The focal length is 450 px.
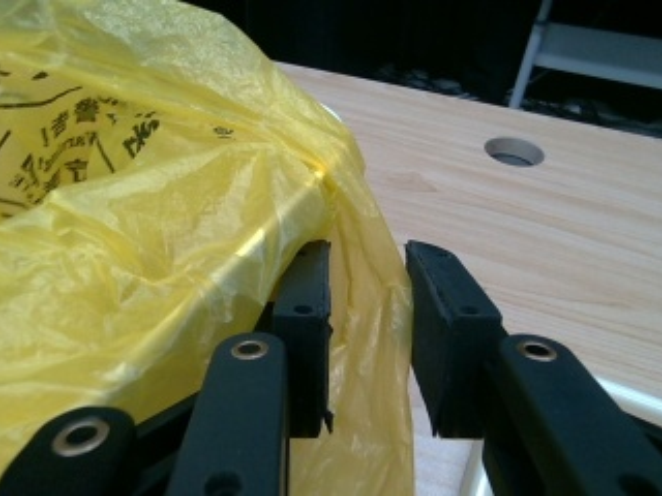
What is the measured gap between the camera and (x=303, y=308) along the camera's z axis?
76 millimetres

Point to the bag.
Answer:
[98,226]

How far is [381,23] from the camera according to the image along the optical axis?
188.8cm

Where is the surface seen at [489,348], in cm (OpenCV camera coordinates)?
(2.6, 1.7, 7.4)

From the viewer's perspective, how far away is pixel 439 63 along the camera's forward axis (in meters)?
2.041

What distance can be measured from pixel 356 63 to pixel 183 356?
1.859m

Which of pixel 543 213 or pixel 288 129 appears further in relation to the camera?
pixel 543 213

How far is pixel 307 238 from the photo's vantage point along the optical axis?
99 mm

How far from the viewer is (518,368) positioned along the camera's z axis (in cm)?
6.4

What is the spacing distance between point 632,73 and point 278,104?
1.815m

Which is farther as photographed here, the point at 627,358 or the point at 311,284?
the point at 627,358

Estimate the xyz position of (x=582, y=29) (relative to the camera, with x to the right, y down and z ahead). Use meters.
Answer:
(0.865, -0.751, 1.539)

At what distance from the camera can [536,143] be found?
15.67 inches

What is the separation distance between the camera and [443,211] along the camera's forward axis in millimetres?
322

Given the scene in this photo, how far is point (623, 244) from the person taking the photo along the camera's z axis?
29.9cm

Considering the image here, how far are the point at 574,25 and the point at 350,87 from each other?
1494mm

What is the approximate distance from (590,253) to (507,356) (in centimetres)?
26.7

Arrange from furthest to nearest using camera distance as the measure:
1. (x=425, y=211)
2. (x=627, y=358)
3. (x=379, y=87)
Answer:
(x=379, y=87) → (x=425, y=211) → (x=627, y=358)
